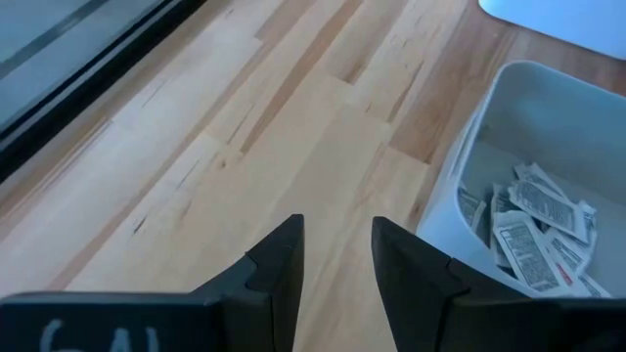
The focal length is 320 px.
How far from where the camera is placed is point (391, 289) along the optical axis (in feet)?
0.290

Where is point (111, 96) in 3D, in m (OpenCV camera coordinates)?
(-0.177, -0.072, 0.272)

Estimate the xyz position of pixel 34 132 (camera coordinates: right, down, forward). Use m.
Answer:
(-0.214, -0.036, 0.239)

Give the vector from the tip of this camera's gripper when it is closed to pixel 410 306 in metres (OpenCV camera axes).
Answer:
(0.013, 0.012, -0.033)

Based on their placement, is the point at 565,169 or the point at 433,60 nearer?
the point at 565,169

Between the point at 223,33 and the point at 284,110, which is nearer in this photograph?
the point at 284,110

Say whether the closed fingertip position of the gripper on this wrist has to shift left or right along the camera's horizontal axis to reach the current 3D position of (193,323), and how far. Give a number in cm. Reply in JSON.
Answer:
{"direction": "left", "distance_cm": 2.4}

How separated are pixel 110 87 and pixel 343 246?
0.244 meters

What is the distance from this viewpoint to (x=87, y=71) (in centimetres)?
26.1

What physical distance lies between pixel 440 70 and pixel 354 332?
25.4 cm

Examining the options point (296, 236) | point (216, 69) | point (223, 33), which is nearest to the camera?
point (296, 236)

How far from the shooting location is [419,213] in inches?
9.59

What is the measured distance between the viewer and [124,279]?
209mm

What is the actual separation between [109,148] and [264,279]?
0.809ft

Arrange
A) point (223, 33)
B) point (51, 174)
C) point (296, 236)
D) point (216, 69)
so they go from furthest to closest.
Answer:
point (223, 33) → point (216, 69) → point (51, 174) → point (296, 236)

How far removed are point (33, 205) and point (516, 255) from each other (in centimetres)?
34.4

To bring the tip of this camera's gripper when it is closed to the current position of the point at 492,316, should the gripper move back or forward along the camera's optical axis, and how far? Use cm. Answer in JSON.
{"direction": "back", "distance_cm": 6.1}

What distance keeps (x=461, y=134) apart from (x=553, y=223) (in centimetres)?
9.1

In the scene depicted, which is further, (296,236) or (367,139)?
(367,139)

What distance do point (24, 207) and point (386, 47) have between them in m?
0.336

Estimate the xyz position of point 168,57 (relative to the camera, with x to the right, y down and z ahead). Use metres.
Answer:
(-0.138, -0.115, 0.297)

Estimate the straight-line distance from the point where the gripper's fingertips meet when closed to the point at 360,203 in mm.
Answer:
137

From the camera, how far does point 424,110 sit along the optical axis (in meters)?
0.290

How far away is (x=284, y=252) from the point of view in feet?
0.250

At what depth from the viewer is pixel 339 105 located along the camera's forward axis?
0.285 m

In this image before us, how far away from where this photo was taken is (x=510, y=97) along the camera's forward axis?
0.228 m

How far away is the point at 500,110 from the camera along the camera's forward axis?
239mm
